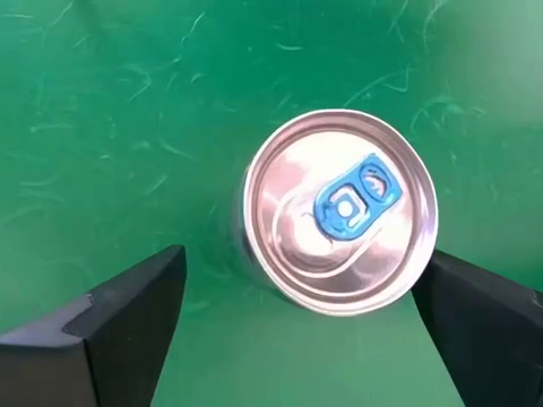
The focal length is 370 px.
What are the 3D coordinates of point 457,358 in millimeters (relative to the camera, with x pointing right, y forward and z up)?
(43, 83, -36)

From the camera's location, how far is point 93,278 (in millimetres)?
201

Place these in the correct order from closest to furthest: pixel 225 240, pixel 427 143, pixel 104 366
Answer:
1. pixel 104 366
2. pixel 225 240
3. pixel 427 143

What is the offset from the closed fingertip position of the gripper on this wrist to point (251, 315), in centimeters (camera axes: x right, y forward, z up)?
(-2.3, 10.7, -4.8)

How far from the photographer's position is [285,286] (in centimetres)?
8.6

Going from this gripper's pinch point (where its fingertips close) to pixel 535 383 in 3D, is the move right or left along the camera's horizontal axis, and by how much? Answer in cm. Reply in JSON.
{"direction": "right", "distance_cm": 3.5}

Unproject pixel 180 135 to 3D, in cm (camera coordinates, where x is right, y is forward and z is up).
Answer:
(-5.5, 22.3, 4.2)

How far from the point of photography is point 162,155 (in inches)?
8.62

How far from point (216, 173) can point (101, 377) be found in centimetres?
16.8

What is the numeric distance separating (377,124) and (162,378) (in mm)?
180

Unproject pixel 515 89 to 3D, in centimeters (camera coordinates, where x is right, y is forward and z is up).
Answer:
(19.4, 28.7, 9.0)

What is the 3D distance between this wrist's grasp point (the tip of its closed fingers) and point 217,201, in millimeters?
122

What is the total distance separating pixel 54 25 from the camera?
215 millimetres

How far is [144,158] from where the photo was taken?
0.710 feet

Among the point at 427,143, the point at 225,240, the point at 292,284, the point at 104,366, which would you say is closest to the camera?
the point at 104,366

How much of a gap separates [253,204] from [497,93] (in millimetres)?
277

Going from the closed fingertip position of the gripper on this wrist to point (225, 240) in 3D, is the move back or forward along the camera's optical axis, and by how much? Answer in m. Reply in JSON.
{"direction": "forward", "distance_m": 0.110}

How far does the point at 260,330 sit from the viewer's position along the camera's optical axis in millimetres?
216

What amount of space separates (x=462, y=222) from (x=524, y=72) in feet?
0.467

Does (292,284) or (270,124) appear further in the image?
(270,124)

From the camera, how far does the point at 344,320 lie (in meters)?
0.228

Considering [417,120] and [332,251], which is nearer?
[332,251]

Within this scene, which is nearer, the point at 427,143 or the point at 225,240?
the point at 225,240

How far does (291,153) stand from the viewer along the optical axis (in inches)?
3.78

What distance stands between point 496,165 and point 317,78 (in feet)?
0.489

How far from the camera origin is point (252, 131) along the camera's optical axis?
0.232m

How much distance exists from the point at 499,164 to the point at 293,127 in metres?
0.240
